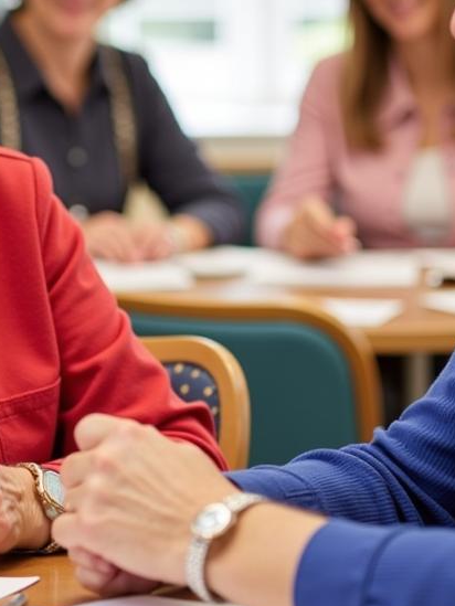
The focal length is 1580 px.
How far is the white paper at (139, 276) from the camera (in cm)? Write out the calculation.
Edges: (102, 278), (191, 277)
Real span: about 18.2 cm
Apparent span = sqrt((191 - 102)^2 + (278 - 277)^2) = 89 px
Depth = focal length * real span / apparent span = 1580 * 18.2 / 89 = 323.1 cm
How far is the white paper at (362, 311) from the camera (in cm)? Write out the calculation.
Edges: (322, 306), (402, 306)
Real span: about 14.9 cm
Apparent span = 402 - 322 = 80 px
Depth = focal length * real span / apparent span = 1580 * 14.9 / 80 = 294.3 cm
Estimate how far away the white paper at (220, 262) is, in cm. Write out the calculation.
Edges: (179, 262), (251, 258)
Real span: about 16.2 cm
Apparent span = sqrt((251 - 179)^2 + (262 - 258)^2) = 72 px
Depth = focal length * real span / apparent span = 1580 * 16.2 / 72 = 355.5 cm
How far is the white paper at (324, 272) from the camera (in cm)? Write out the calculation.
Edges: (248, 270), (420, 271)
Real span: about 37.2 cm
Apparent span = sqrt((420 - 248)^2 + (271 - 270)^2) = 172 px
Depth = focal length * real span / apparent span = 1580 * 37.2 / 172 = 341.7 cm
